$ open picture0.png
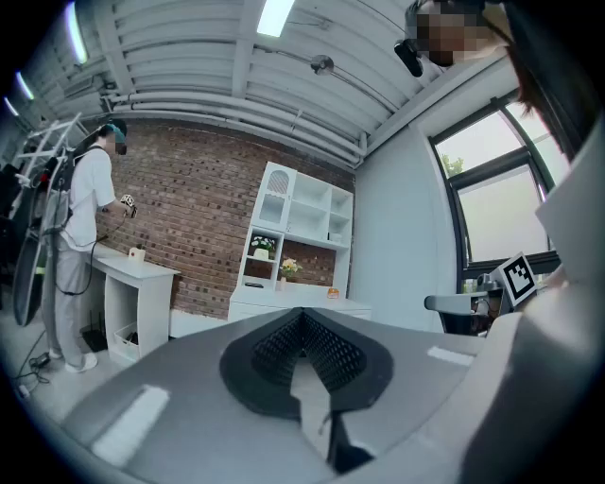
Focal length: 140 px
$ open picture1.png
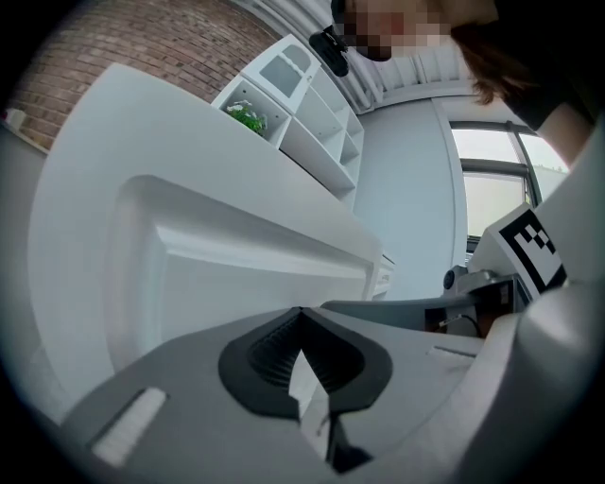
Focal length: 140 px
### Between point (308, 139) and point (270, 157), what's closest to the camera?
point (270, 157)

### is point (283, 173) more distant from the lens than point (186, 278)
yes

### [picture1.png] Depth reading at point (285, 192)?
about 9 centimetres

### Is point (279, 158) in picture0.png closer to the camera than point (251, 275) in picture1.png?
no

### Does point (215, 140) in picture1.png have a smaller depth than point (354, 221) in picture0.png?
yes

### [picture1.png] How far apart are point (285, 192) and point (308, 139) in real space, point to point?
about 77 centimetres

